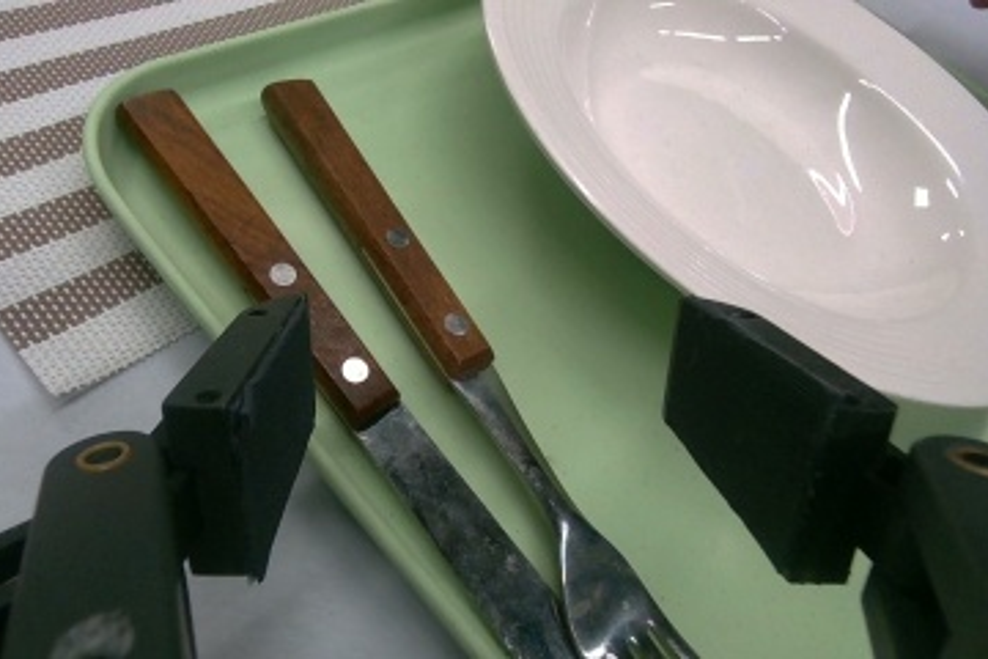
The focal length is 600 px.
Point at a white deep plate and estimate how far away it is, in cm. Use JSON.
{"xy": [764, 138], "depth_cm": 24.2}
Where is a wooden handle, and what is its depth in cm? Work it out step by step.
Location: (303, 119)
Opposite edges: (354, 242), (399, 211)
Size in the image = √((399 - 354)² + (242 - 211)²) = 55 px
Real size ≈ 1.4 cm
Distance from the camera = focal length × real size / size in the image = 600 × 1.4 / 55 = 15.3 cm
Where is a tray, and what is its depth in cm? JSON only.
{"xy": [566, 297], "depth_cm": 17.0}
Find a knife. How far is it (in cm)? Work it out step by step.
Location: (514, 597)
Opposite edges: (326, 394), (373, 360)
Size in the image = √((373 - 326)² + (394 - 360)²) = 58 px
Real size ≈ 1.2 cm
Distance from the camera = focal length × real size / size in the image = 600 × 1.2 / 58 = 12.4 cm
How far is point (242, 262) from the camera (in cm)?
13.4
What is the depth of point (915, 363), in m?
0.155
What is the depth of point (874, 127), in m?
0.234
